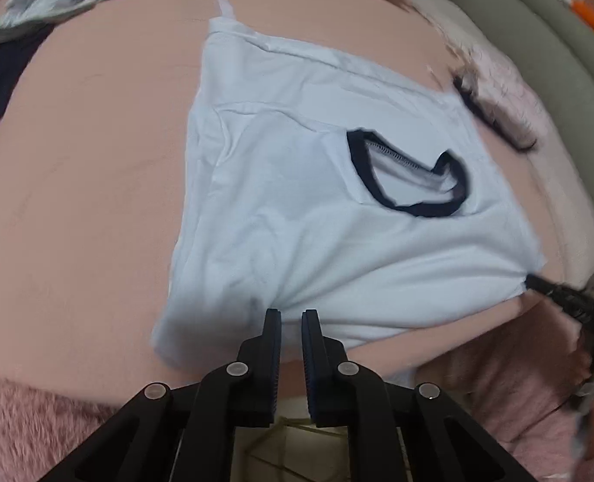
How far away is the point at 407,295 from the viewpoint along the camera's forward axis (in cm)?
18.0

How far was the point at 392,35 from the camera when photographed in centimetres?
37.7

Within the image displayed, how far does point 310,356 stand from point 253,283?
0.226 ft

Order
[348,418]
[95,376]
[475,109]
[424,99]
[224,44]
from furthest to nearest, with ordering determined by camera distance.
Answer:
[475,109] > [424,99] > [224,44] > [95,376] > [348,418]

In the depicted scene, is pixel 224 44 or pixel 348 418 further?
pixel 224 44

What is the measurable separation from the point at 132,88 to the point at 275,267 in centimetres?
20.0

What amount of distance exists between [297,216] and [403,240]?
8.3 centimetres

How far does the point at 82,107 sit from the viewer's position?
0.151m

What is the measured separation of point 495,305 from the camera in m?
0.231

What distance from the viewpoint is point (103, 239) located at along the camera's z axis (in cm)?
13.8

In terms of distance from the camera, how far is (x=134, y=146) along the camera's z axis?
0.161 m

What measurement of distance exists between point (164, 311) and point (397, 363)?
0.161 metres

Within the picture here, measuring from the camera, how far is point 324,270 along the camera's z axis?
161 millimetres

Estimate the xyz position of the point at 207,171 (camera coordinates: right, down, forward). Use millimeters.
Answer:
(-56, -45, 159)

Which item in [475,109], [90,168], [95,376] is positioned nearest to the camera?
[95,376]

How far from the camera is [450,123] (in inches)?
12.00

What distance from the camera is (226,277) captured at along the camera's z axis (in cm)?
14.1

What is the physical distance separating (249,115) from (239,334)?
15.2cm

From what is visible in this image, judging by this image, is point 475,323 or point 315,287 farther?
point 475,323

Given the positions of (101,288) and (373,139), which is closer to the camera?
(101,288)

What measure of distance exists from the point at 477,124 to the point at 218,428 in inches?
21.58

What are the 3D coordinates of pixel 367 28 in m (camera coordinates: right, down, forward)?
(0.128, -0.376, 0.348)

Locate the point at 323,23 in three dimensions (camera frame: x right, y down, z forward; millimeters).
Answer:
(44, -331, 302)
